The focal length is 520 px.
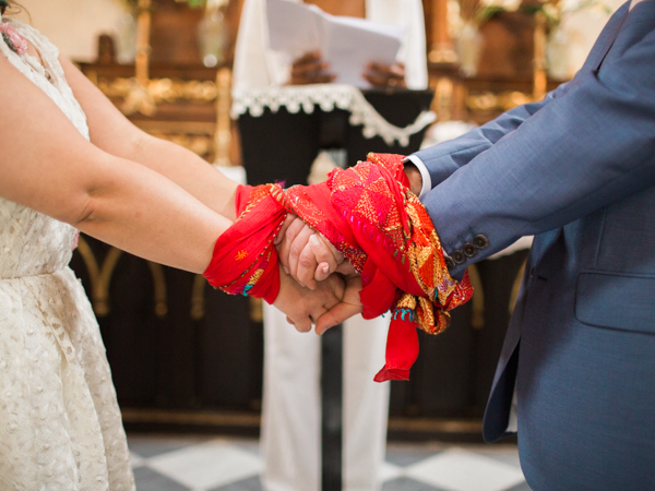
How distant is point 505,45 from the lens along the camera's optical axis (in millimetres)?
3186

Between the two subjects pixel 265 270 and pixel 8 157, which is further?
pixel 265 270

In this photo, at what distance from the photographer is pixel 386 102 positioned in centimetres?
119

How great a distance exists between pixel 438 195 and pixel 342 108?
1.50ft

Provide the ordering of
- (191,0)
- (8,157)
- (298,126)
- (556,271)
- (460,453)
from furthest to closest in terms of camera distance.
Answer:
(191,0) → (460,453) → (298,126) → (556,271) → (8,157)

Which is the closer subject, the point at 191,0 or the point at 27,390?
the point at 27,390

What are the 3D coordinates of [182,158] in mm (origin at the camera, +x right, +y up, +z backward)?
(-271, 163, -975)

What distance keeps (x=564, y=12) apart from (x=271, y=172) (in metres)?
2.40

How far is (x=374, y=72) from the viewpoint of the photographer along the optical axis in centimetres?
123

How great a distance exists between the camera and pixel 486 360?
2082 mm

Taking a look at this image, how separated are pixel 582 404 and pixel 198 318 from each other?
1677 mm

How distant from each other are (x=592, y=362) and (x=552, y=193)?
0.70 feet

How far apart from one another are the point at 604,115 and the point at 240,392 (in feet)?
6.02

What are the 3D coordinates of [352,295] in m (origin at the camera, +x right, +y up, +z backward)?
(0.05, -0.09, -0.96)

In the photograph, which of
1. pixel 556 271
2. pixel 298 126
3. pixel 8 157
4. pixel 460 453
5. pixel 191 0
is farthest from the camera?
pixel 191 0

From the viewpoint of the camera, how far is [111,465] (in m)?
0.77

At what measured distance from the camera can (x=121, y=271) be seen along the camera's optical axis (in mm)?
2066

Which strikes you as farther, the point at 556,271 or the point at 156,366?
the point at 156,366

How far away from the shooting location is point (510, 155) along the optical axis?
67 centimetres

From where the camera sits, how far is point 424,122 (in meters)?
1.25

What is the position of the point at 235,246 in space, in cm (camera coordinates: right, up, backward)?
(-13, 0, -74)

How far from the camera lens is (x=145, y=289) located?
208 centimetres

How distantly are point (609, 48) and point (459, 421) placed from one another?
174cm
